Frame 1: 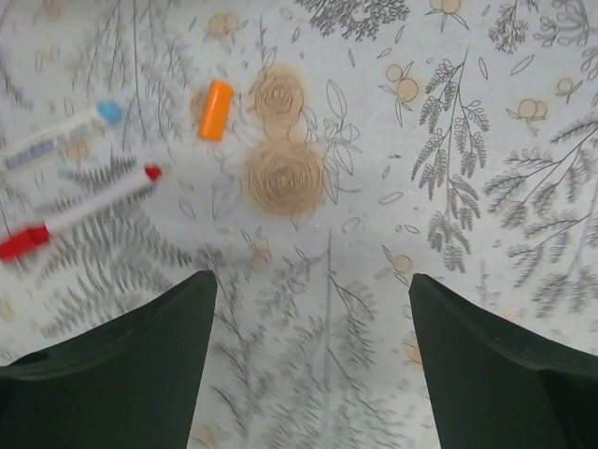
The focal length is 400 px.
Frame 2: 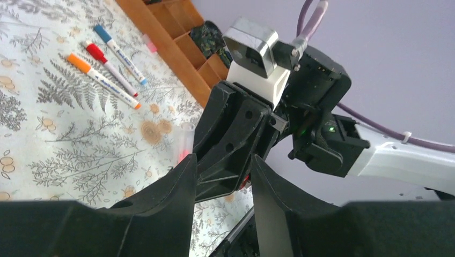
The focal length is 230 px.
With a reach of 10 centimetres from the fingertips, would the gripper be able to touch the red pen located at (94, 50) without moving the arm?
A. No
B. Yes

A.

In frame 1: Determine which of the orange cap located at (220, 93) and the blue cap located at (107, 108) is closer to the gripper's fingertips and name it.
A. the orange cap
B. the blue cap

A.

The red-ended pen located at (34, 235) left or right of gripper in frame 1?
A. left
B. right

A.

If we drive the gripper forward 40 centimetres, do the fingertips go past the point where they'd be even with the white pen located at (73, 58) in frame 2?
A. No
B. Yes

B.

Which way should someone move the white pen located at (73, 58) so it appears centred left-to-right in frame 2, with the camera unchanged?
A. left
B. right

B.

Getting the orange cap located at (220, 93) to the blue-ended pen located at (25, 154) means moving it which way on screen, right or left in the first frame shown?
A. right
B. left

B.

